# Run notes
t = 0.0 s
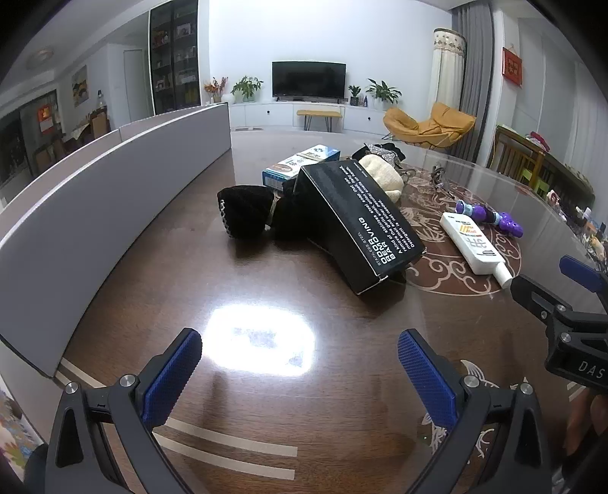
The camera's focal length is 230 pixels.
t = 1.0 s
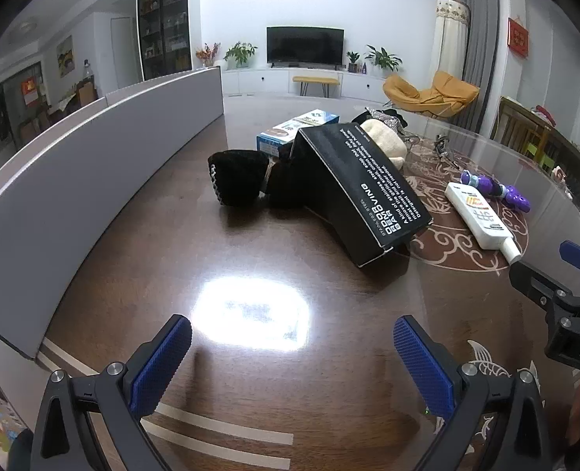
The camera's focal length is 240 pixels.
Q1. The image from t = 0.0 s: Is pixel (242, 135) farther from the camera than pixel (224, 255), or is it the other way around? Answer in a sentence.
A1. Pixel (242, 135) is further.

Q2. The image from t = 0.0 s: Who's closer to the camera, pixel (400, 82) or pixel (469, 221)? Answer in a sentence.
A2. Pixel (469, 221) sits closer.

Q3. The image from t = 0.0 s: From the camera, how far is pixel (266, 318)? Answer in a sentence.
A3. It's about 6.2 in away.

